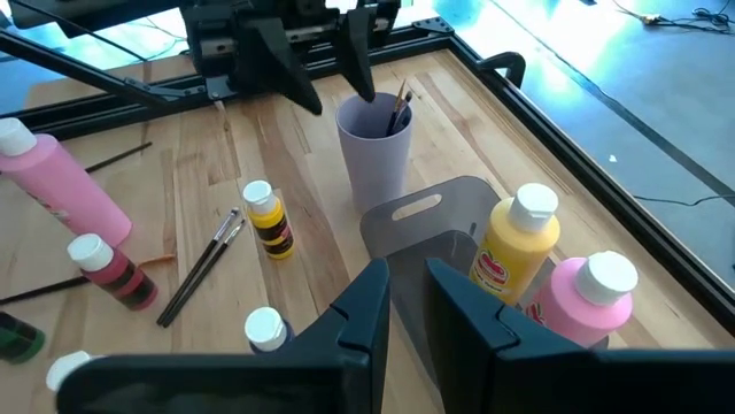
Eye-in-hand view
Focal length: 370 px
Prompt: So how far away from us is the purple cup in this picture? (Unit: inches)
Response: about 13.5 inches

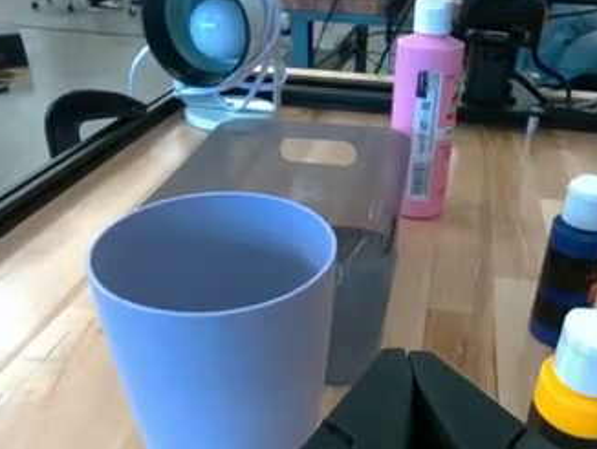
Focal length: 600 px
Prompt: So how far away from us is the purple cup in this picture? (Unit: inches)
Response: about 6.4 inches

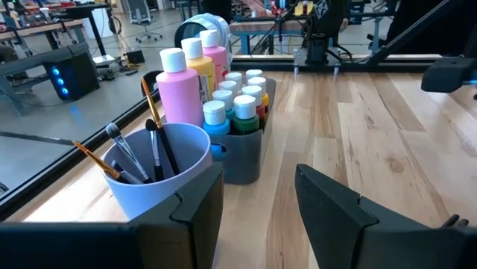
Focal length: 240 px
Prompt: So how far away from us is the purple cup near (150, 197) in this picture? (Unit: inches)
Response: about 5.7 inches

